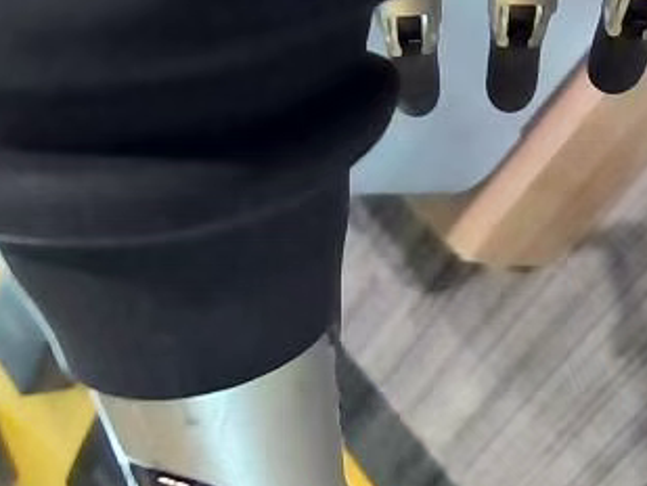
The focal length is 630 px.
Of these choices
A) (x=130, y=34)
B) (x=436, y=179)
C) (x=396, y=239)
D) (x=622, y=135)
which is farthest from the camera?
(x=396, y=239)

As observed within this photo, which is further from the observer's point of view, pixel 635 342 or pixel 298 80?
pixel 635 342

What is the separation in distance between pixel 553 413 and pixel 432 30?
0.533m

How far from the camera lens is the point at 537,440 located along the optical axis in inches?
23.38

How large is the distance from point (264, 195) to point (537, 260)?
1.790 feet

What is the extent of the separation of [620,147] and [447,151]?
22.1cm

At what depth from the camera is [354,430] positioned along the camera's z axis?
0.727m

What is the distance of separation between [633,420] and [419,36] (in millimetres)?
521

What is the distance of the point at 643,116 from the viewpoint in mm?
486

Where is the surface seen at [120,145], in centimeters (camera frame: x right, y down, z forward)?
(-1.7, -0.8, 5.6)

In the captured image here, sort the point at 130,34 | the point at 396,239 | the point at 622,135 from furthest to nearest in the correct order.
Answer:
1. the point at 396,239
2. the point at 622,135
3. the point at 130,34

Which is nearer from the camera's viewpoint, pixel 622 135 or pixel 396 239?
pixel 622 135

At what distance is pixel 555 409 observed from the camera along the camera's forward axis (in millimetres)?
583

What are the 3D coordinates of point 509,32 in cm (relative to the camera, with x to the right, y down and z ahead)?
(4.8, -5.4, 15.6)

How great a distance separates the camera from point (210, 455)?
7.9 cm

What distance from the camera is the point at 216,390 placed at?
0.245ft

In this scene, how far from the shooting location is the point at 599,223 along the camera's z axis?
1.857 feet

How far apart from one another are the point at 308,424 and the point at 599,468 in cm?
57.0

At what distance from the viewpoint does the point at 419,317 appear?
68.1 cm

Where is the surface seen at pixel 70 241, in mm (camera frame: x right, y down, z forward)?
(-22, 0, 60)

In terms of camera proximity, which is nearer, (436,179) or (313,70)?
(313,70)

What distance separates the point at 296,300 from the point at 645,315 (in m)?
0.553

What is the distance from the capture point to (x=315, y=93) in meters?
0.061
